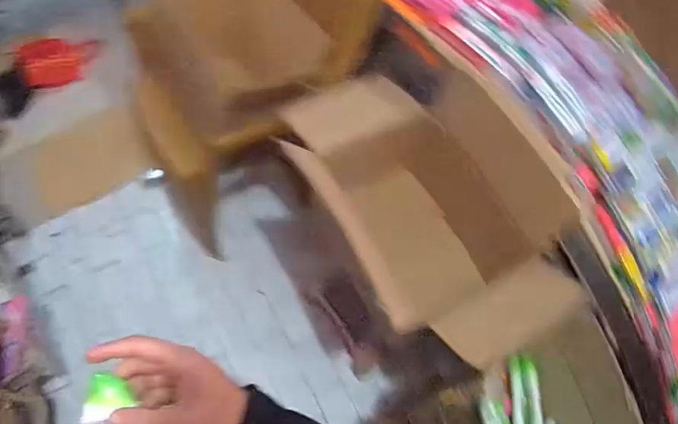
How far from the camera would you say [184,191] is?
1.222 metres

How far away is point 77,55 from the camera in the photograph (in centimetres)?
176.6

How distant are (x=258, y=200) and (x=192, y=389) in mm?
1208

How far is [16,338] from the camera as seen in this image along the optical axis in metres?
0.903

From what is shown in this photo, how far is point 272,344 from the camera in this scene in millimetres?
1335

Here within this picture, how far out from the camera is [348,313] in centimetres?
132.7

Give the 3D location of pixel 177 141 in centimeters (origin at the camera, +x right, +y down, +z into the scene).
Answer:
(-40.0, -18.7, 113.1)

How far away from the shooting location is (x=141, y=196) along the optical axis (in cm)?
150.5

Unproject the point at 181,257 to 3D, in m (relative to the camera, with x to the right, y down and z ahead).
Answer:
(-0.507, 0.144, 1.439)

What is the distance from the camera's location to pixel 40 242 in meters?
1.376

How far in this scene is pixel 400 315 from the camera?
2.239ft

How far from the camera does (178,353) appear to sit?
31.8 centimetres

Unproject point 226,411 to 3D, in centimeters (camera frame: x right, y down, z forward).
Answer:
(-7.5, 14.2, 30.2)
